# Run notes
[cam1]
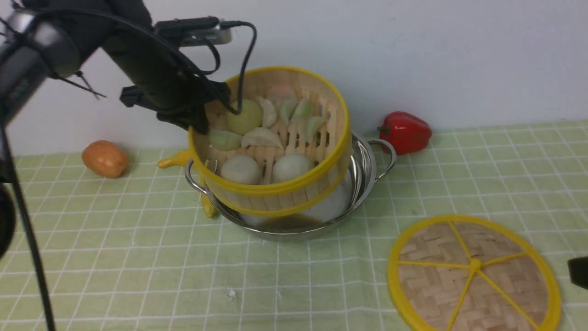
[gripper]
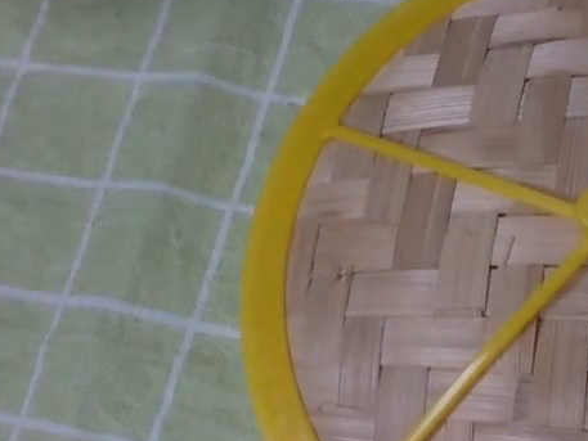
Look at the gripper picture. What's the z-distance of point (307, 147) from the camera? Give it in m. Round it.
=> Approximately 0.36m.
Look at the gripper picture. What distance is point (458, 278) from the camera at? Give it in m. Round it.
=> Depth: 0.31m.
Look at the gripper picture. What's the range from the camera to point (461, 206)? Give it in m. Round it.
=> Roughly 0.32m from the viewpoint.
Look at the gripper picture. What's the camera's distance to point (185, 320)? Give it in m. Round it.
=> I'd estimate 0.37m.
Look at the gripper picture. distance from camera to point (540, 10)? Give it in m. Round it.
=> Depth: 0.35m.
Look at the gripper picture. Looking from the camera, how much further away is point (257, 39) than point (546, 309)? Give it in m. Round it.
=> Depth difference is 0.11m.
